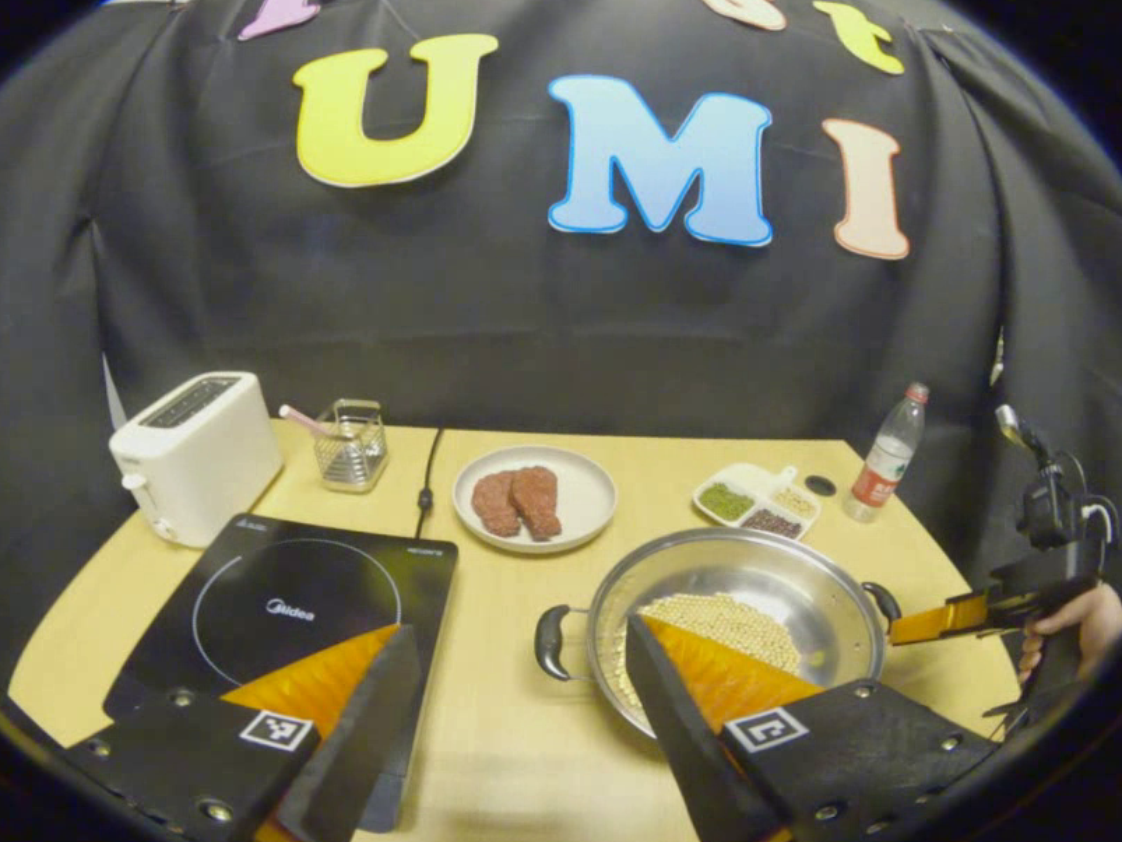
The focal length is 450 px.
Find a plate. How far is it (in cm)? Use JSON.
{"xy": [583, 483], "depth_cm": 62.5}
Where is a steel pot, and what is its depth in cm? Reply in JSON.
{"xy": [756, 567], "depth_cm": 42.2}
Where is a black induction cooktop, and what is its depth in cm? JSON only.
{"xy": [291, 588], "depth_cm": 36.4}
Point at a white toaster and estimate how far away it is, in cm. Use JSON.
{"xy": [197, 455], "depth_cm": 42.3}
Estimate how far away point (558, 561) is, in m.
0.495
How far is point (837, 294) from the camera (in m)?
0.650
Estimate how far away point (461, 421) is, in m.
0.792
